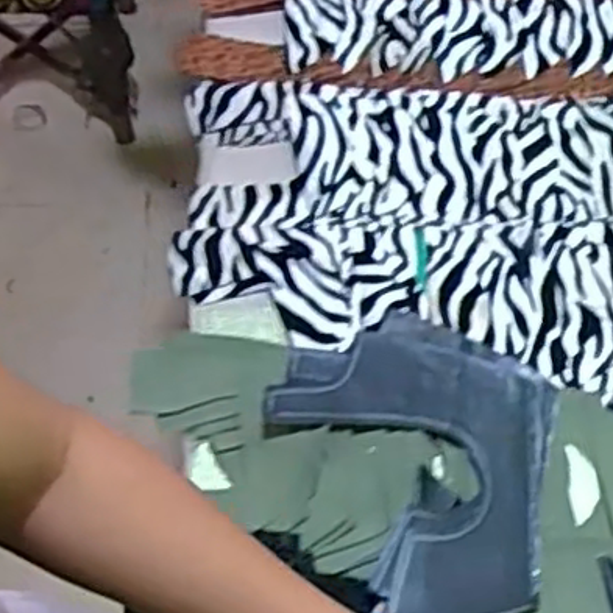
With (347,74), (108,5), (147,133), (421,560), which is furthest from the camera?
(147,133)

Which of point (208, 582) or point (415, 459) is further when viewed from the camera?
point (415, 459)

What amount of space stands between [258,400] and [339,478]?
0.252 feet

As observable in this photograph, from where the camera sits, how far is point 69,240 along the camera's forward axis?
5.733 feet

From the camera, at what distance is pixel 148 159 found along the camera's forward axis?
1.804 m

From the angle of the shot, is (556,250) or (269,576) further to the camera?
(556,250)

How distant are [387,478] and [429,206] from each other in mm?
222

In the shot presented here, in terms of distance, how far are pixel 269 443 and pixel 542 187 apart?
0.296 metres

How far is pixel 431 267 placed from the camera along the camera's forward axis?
2.294 ft

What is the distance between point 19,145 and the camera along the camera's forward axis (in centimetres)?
184.5

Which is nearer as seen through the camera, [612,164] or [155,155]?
[612,164]

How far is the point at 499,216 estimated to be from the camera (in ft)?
2.383

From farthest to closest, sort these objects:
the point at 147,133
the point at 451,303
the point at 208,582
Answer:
the point at 147,133
the point at 451,303
the point at 208,582

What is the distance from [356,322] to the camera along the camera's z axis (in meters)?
0.681

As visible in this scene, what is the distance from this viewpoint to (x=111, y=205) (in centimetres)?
177.5

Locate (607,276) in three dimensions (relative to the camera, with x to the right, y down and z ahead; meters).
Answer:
(0.225, -0.022, 0.693)

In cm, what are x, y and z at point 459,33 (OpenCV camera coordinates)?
(13.4, -23.9, 82.3)

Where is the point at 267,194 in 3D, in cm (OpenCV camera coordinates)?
(-3.0, -8.7, 73.9)

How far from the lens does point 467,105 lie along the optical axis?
0.779m

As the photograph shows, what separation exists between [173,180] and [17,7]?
0.411 m

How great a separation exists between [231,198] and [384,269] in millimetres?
135

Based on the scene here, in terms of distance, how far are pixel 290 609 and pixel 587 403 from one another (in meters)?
0.304

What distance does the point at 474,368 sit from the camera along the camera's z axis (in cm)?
65.7
